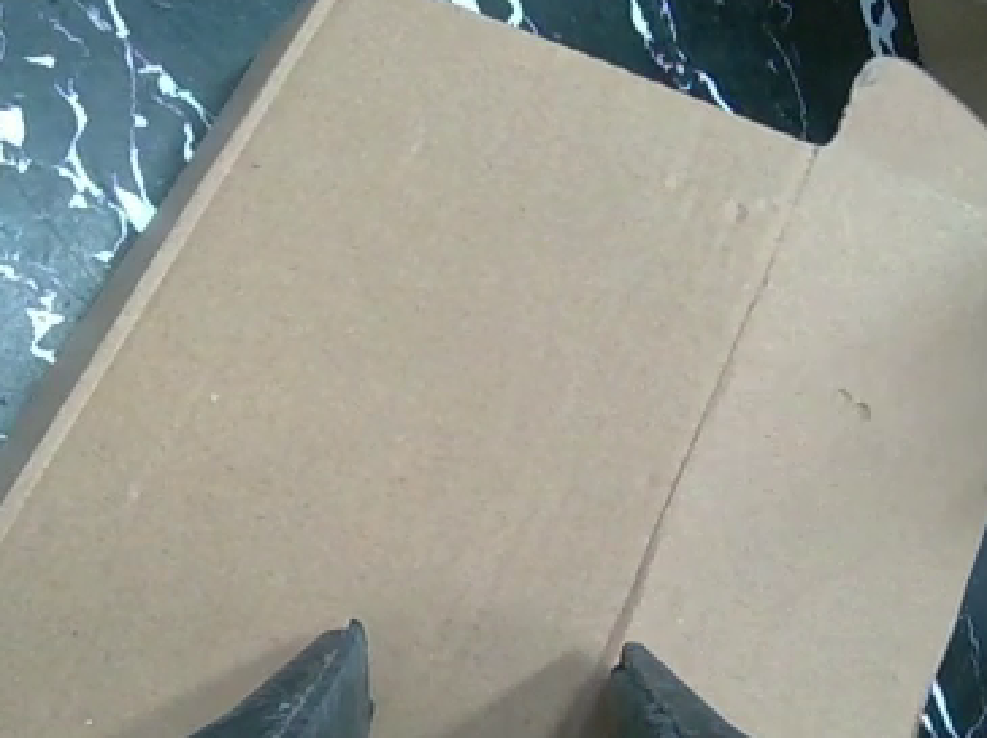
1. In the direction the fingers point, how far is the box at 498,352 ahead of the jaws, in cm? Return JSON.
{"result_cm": 4.8}
